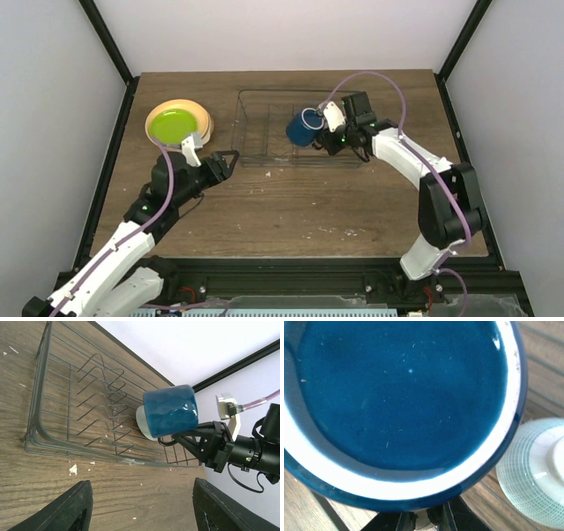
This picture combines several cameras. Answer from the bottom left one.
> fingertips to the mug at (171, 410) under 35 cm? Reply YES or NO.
YES
